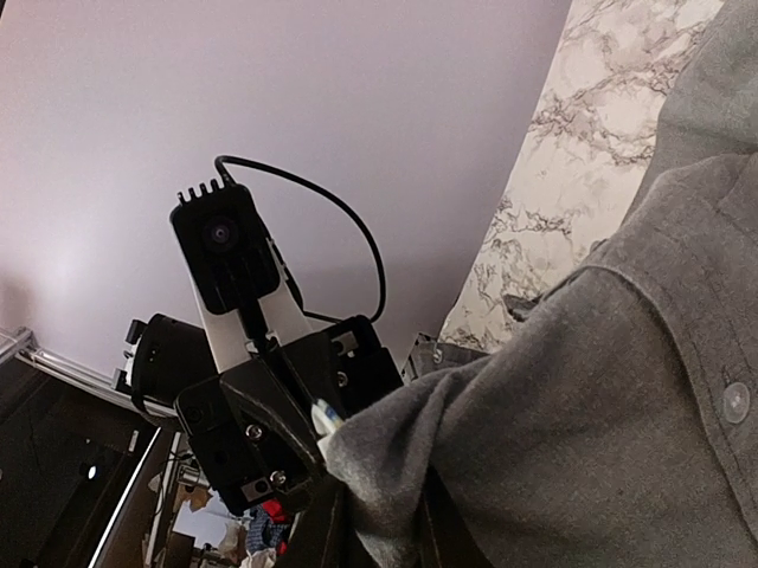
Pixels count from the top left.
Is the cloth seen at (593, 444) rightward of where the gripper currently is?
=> Yes
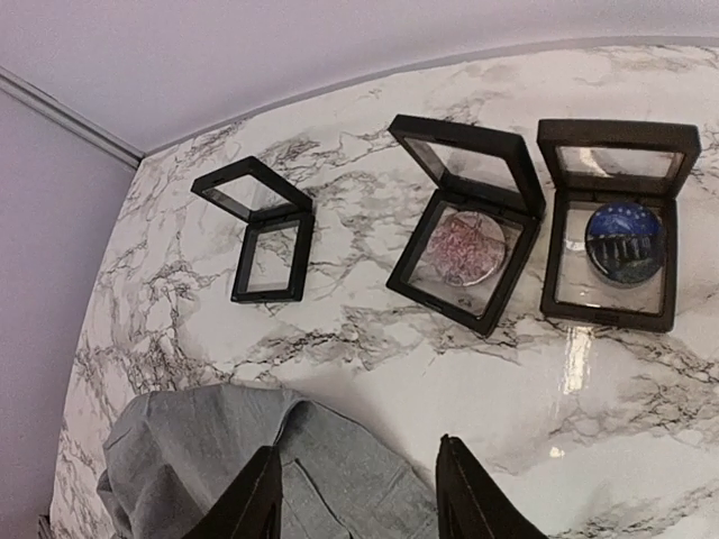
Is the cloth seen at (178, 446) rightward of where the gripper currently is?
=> No
